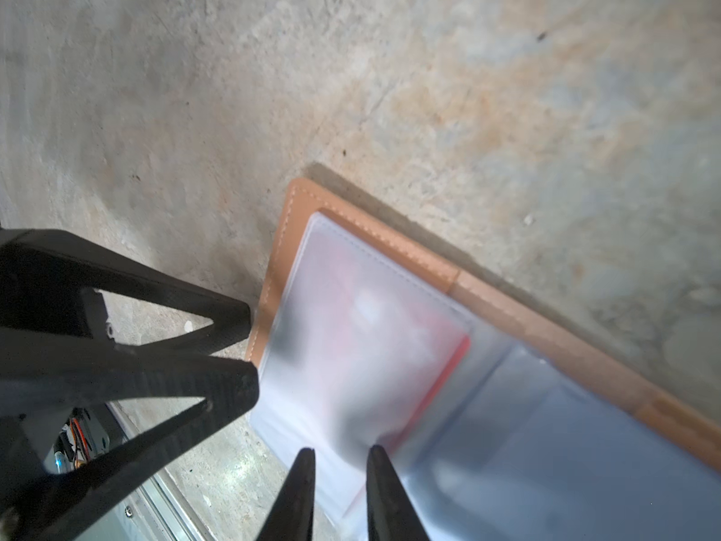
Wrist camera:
Q: which is deeper the spot at pixel (289,47) or the spot at pixel (225,195)
A: The spot at pixel (225,195)
Q: For this image, determine the depth of the spot at pixel (347,276). Use mm. A rough figure will do.
A: Approx. 98 millimetres
Q: Depth of the spot at pixel (491,152) from the viewer? Use mm. A rough figure will do.
A: Approx. 77 millimetres
Q: what is distance of the spot at pixel (42,151) to the camera
Use mm. A rough figure will do.
A: Approx. 238 millimetres
Q: hey which is further back, the spot at pixel (330,461) or the spot at pixel (663,245)
A: The spot at pixel (330,461)
